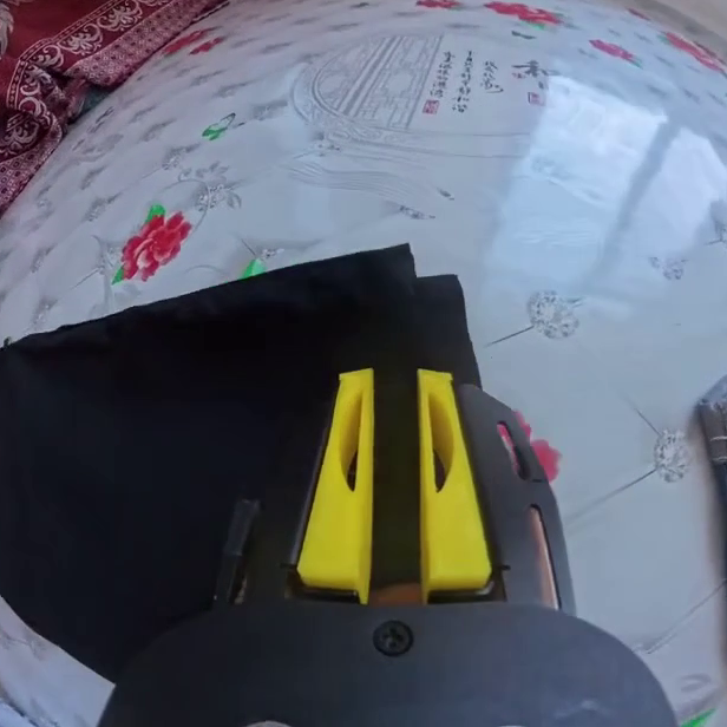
Q1. Could you work out the distance between point (x=590, y=164) and point (x=154, y=221) in m?
A1. about 0.352 m

Q2. Which is the far one, point (x=545, y=220) or point (x=154, y=221)?
A2. point (x=154, y=221)

Q3. Tell me how far into the scene point (x=272, y=189) sits, measured from the camera. I need it in m.
A3. about 0.220 m

Q4. How far away does point (x=483, y=237) sit from the point where this was shot in m?
A4. about 0.179 m

